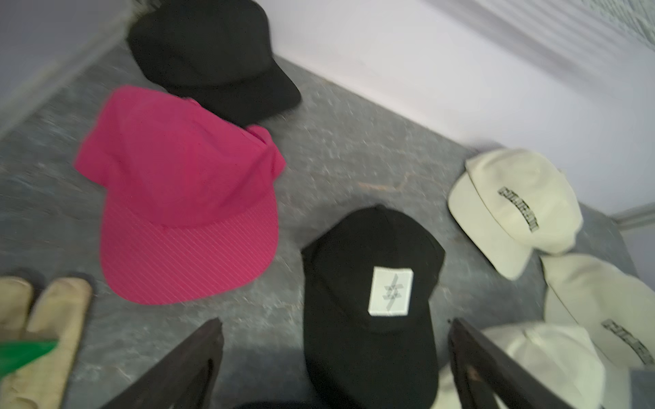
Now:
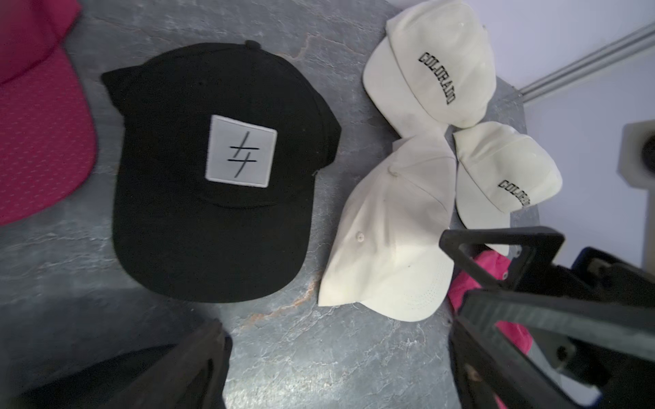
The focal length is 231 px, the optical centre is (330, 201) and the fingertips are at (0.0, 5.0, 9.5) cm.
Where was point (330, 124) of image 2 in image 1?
[440, 254]
